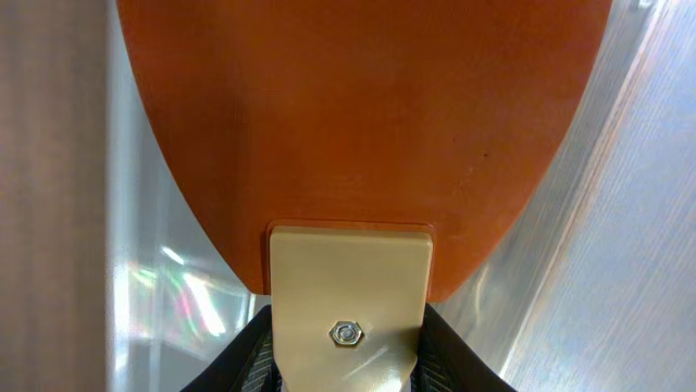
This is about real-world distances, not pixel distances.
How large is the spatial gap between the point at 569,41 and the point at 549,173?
12.0 cm

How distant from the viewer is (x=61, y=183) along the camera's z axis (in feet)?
0.729

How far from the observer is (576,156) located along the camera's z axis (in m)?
0.169

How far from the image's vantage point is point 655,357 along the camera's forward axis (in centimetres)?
19.0

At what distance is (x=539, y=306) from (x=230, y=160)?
188 mm

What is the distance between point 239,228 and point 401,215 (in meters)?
0.036

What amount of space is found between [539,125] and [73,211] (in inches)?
10.56

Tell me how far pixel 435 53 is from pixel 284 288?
58mm

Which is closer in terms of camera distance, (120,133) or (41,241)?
(120,133)

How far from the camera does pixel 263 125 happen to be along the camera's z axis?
0.073 meters

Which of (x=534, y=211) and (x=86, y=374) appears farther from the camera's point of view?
(x=86, y=374)

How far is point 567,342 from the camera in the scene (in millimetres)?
196

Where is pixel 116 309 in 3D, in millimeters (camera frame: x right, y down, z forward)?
(-161, 78, 243)

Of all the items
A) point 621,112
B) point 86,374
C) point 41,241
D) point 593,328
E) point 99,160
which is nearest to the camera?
point 621,112

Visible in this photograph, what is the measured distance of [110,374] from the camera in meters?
0.261

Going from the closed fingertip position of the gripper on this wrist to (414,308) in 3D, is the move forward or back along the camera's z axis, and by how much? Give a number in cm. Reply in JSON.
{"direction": "back", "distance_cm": 1.7}

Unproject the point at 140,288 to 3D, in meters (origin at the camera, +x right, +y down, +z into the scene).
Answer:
(-0.139, 0.061, 0.234)

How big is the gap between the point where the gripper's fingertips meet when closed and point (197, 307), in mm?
172

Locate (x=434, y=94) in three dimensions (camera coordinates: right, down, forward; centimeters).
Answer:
(1.7, -2.1, 7.2)

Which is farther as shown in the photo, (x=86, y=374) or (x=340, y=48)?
(x=86, y=374)

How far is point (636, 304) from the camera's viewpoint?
0.605ft

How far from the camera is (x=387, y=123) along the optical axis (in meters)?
0.073

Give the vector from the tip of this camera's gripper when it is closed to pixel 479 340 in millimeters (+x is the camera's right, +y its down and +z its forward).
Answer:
(77, 50, 109)

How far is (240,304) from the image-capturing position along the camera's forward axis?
0.224 m

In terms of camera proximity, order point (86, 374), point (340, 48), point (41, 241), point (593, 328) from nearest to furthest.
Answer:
point (340, 48) → point (593, 328) → point (41, 241) → point (86, 374)

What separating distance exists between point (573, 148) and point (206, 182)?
0.552 feet

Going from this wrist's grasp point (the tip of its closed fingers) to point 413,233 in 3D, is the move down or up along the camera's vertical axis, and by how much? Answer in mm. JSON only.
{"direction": "up", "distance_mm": 26}
